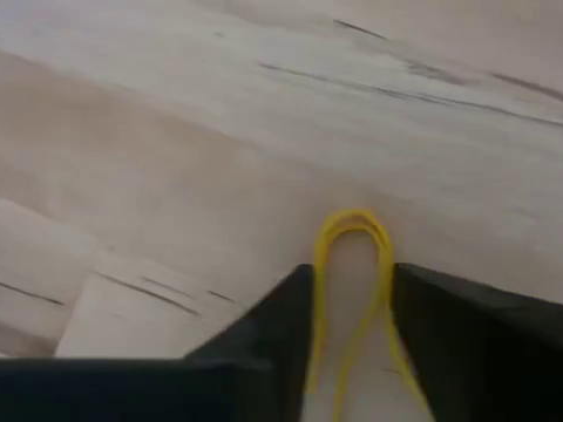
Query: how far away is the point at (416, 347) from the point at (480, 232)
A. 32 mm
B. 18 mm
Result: A.
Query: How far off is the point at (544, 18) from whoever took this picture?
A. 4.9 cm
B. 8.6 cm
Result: B.
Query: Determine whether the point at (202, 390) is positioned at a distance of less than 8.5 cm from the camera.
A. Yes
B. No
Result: A.
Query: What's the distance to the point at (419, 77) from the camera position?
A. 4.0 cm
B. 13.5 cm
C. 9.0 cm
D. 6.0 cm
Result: C.
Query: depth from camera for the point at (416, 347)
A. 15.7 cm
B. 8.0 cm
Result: B.
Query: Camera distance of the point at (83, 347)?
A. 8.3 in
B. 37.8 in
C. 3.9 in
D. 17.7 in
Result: C.
